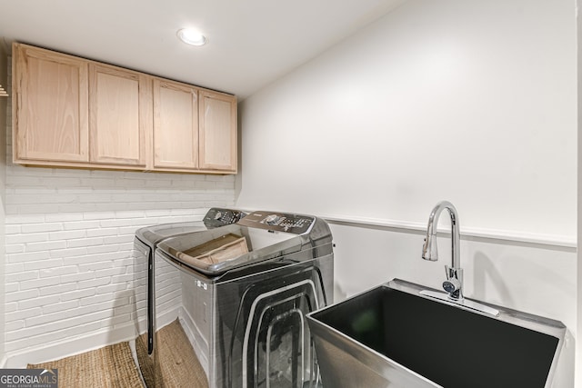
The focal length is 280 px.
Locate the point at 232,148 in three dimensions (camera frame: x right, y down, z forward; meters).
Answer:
(-0.60, -0.47, 2.83)

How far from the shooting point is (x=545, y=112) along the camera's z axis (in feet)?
3.44

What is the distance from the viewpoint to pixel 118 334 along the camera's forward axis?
2.46 m

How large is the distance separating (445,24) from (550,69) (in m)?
0.52

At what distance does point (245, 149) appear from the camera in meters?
2.93

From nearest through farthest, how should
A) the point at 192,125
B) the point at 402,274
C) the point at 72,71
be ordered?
1. the point at 402,274
2. the point at 72,71
3. the point at 192,125

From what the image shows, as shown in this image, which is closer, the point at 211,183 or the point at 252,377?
the point at 252,377

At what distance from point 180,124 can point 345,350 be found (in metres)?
2.28

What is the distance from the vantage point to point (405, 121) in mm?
1498

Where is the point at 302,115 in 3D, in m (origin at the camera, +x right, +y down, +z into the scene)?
(0.09, -0.62, 2.17)

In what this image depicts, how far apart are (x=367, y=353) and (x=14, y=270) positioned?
2.60 m

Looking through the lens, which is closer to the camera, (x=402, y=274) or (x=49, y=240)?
(x=402, y=274)

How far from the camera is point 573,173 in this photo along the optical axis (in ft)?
3.20

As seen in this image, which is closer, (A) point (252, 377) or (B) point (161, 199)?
(A) point (252, 377)

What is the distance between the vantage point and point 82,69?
2021 millimetres

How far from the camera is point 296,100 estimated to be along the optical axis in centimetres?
225

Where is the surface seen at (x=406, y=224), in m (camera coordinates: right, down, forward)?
(0.60, 0.16, 1.44)

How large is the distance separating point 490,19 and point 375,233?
113 cm

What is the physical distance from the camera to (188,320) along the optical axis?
4.17ft

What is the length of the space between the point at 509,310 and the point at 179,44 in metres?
2.36

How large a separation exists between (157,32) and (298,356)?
211 centimetres

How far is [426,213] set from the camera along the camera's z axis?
1.39 m

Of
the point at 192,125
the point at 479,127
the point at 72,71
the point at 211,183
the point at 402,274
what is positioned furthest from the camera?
the point at 211,183
